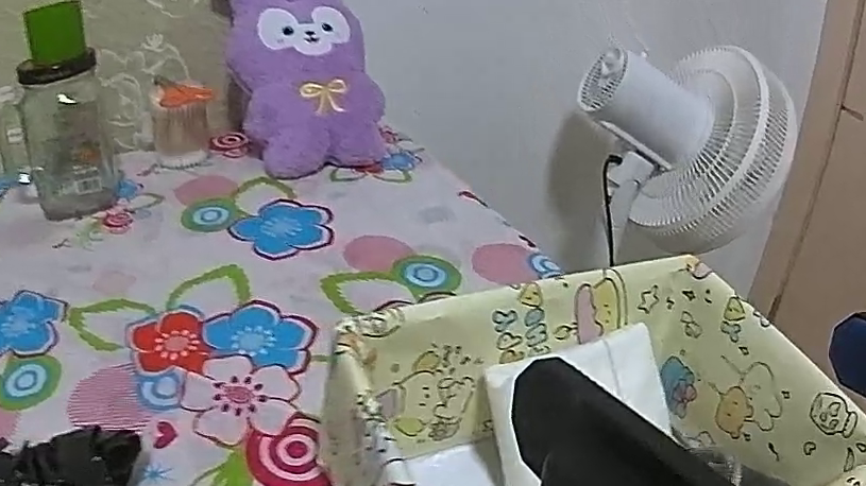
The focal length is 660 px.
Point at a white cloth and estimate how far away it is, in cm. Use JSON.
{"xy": [620, 362], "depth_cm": 28.4}
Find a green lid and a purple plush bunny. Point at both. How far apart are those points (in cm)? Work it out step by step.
Green lid: at (53, 27), depth: about 45.8 cm
Purple plush bunny: at (295, 46), depth: about 57.4 cm
Offset across the image: about 19.1 cm
Depth offset = 57.4 - 45.8 = 11.6 cm
Straight-line distance = sqrt(offset across the image^2 + depth offset^2) = sqrt(19.1^2 + 11.6^2) = 22.3 cm
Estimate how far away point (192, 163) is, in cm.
62.8
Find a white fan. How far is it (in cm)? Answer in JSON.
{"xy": [702, 132], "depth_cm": 70.0}
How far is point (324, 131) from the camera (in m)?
0.584
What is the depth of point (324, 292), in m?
0.449
